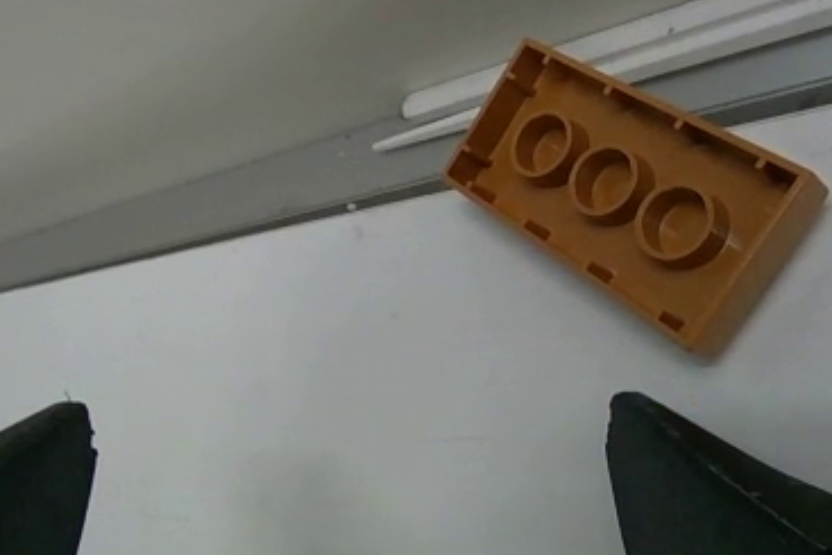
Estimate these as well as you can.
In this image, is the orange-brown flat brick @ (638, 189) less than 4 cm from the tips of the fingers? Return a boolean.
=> false
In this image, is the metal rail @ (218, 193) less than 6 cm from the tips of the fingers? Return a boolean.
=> false
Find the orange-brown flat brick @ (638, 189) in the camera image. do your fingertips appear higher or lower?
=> lower
